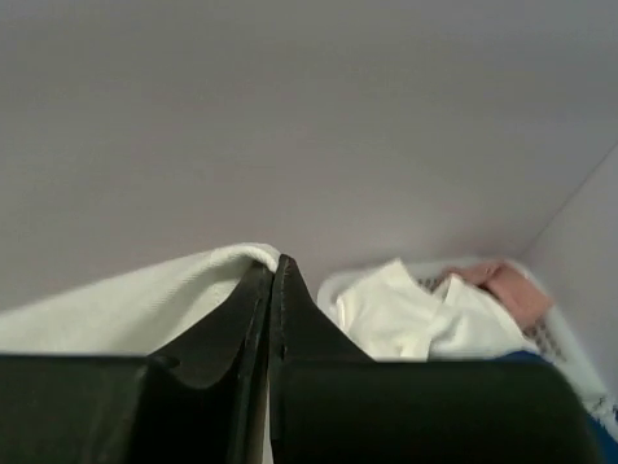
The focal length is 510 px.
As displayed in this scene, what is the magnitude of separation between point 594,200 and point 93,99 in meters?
0.463

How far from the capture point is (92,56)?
0.943ft

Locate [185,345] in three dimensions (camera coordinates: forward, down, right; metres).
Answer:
(0.083, 0.019, -0.020)

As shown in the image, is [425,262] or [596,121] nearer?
[596,121]

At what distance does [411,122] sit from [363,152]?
0.143 feet

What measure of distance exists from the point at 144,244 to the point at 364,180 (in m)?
0.197

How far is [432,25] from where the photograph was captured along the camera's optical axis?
0.323m

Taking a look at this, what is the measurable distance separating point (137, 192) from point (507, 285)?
0.392m

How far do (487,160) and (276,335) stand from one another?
1.316 feet

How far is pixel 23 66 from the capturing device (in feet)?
0.926

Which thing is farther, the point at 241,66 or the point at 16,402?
the point at 241,66

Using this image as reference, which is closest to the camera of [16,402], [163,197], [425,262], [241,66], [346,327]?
[16,402]

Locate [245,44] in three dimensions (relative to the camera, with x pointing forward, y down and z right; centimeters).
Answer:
(30.4, -11.4, -3.9)

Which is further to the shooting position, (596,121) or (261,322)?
(596,121)

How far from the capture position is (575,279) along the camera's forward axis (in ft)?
1.752

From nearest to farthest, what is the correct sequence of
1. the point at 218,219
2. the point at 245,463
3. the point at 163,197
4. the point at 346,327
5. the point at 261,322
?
the point at 245,463
the point at 261,322
the point at 163,197
the point at 218,219
the point at 346,327

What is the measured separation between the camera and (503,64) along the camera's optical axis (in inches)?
14.29

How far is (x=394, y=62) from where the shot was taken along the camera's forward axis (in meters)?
0.341

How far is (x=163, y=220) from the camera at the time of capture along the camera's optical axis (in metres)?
0.416

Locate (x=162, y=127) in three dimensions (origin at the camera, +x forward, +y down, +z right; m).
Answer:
(0.340, -0.071, -0.100)

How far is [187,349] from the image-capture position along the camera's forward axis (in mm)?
81

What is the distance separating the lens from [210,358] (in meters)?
0.077

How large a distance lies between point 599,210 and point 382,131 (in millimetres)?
258
